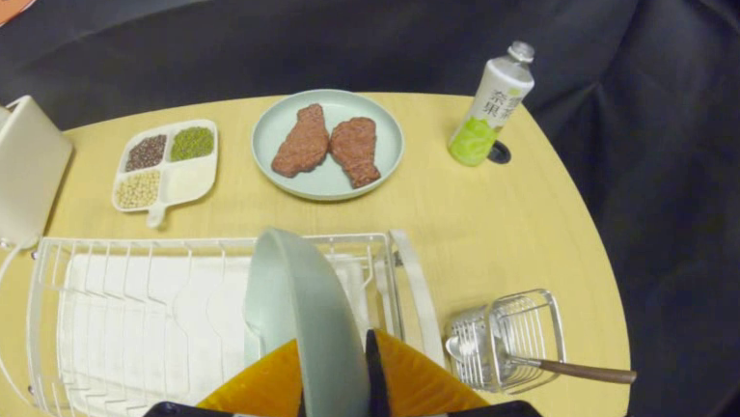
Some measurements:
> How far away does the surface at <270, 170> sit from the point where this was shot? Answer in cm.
39 cm
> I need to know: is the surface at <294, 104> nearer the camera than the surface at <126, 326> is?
no
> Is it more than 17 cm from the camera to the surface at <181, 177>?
yes
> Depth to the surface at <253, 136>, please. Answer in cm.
40 cm
